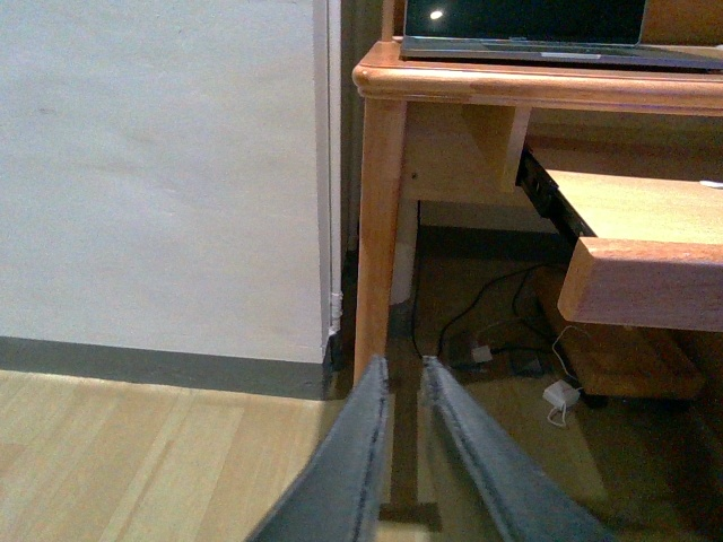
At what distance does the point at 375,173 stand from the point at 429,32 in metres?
0.278

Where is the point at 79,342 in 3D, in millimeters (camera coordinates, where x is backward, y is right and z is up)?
(-991, -623, -145)

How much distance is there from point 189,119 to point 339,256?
0.383 metres

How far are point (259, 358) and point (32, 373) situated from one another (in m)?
0.571

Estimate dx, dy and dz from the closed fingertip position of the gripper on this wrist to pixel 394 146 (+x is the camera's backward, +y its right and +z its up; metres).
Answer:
(-0.311, 0.022, 0.141)

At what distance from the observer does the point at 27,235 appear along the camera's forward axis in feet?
2.758

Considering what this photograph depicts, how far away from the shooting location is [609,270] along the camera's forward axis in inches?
9.16

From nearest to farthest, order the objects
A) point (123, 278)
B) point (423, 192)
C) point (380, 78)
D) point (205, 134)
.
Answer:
point (380, 78), point (423, 192), point (205, 134), point (123, 278)

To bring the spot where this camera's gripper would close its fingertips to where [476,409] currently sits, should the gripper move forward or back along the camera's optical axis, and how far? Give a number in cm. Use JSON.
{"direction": "back", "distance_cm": 2.0}

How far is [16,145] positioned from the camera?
0.746 meters

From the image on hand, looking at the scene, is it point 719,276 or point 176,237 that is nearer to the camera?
point 719,276

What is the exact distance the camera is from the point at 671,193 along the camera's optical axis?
13.75 inches

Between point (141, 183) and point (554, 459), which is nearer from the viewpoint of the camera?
point (141, 183)

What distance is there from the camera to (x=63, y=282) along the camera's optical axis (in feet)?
2.951

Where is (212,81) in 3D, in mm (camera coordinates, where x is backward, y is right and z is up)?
(-674, -223, 294)

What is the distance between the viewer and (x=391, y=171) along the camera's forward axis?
16.78 inches

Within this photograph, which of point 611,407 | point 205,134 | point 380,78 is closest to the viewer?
point 380,78

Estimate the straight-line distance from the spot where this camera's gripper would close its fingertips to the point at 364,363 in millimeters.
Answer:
465

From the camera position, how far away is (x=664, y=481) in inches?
34.46

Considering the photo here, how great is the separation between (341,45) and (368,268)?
446 mm

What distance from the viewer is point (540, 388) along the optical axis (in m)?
1.081

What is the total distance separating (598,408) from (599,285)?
0.947 m

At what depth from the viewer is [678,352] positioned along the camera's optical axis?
106.0 cm

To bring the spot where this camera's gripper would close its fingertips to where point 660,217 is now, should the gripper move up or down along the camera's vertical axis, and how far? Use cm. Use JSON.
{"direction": "up", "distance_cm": 6.3}

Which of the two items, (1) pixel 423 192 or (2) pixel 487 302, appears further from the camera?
(2) pixel 487 302

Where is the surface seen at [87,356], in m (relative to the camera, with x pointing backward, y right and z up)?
(-1.013, -0.619, -0.179)

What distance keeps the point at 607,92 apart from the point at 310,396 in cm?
85.5
